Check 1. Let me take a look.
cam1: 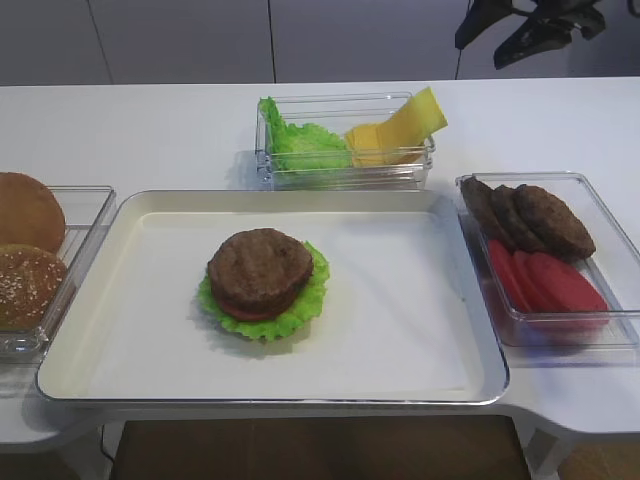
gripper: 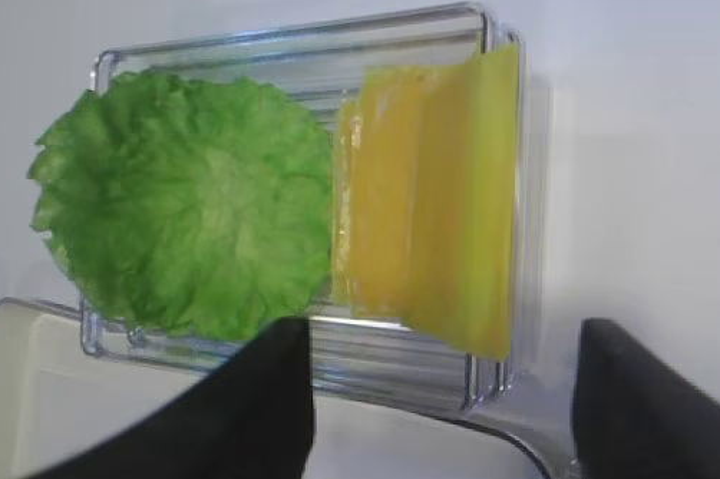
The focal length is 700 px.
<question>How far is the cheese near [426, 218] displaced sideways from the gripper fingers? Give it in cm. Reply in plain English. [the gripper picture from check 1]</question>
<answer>0.6 cm to the left, approximately.</answer>
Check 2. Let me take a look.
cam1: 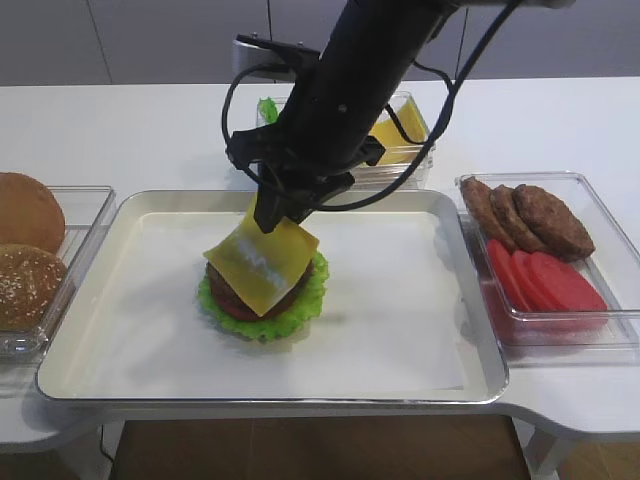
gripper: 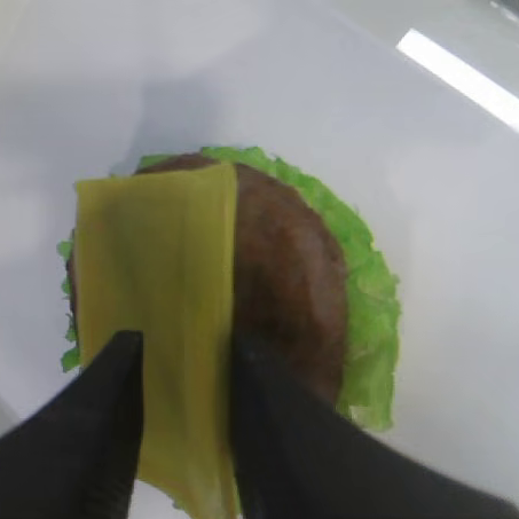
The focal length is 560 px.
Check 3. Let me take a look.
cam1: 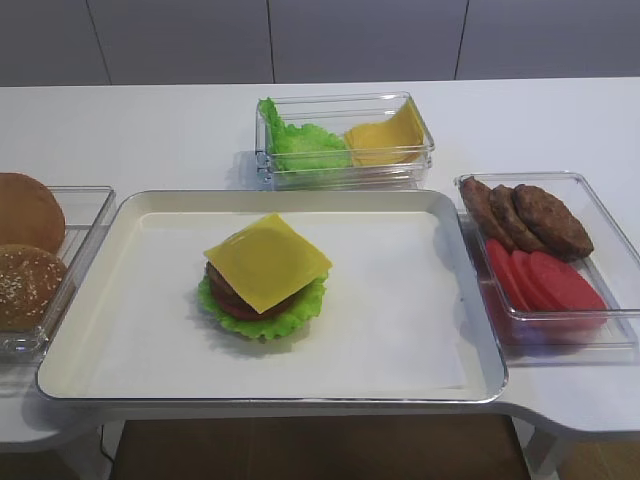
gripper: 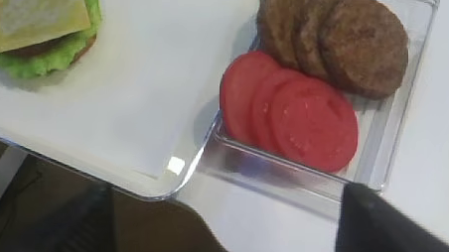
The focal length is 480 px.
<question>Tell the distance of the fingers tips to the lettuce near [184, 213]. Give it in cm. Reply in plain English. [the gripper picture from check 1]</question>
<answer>I estimate 23.9 cm.</answer>
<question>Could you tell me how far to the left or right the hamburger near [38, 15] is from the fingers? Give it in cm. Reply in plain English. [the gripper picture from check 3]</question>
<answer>Looks like 16.3 cm to the left.</answer>
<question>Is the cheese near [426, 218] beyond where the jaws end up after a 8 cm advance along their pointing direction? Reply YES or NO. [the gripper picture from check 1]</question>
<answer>YES</answer>
